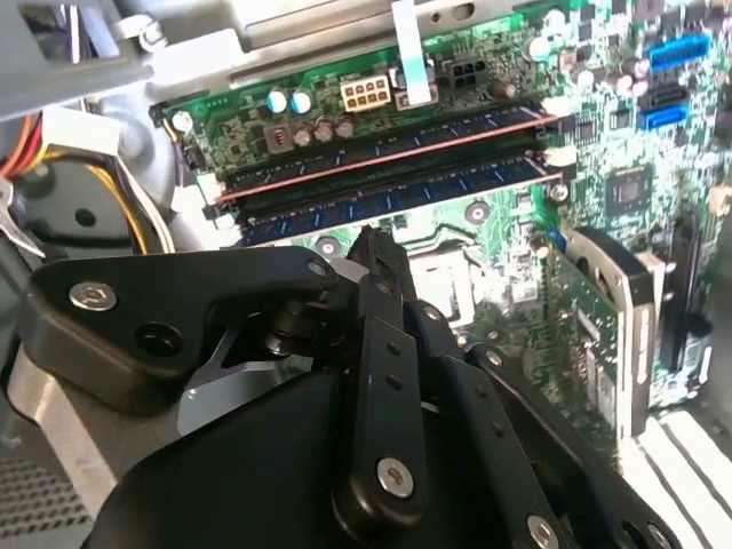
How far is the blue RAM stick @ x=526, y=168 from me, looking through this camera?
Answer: 18.5 centimetres.
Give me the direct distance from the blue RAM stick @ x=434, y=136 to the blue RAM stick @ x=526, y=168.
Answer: 4.1 centimetres.
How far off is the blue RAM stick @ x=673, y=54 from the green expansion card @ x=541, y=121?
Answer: 6.7 centimetres.
